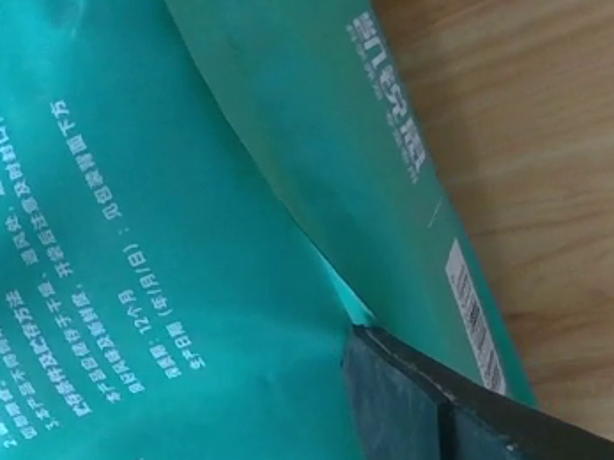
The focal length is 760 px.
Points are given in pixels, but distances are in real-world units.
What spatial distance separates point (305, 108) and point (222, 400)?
5.9 centimetres

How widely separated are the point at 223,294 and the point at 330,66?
5.0 cm

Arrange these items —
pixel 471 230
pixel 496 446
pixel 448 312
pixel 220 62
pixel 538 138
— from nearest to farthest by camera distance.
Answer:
pixel 496 446
pixel 220 62
pixel 448 312
pixel 538 138
pixel 471 230

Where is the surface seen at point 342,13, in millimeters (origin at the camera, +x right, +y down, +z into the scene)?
(7, -47, 169)

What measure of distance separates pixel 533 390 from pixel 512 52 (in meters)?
0.10

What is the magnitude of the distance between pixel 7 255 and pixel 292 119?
0.06 metres

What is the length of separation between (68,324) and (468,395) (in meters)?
0.08

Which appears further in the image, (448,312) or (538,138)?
(538,138)

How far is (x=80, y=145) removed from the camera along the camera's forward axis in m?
0.14

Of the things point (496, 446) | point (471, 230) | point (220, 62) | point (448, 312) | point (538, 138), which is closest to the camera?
point (496, 446)

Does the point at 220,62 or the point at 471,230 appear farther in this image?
the point at 471,230

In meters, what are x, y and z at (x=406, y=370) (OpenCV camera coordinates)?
(0.015, 0.022, 0.120)

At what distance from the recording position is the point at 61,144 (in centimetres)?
13.7

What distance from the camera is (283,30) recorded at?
0.15 meters

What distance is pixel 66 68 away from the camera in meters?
0.13

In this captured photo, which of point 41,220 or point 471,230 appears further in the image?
point 471,230

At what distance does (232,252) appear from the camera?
0.14 m

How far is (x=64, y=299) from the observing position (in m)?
0.14

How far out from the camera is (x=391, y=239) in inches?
5.96

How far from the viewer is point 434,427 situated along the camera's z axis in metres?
0.11

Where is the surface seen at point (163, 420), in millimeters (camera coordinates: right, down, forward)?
(-29, 39, 151)

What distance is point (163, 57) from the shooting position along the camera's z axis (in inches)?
5.35

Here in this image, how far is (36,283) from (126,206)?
0.03 meters
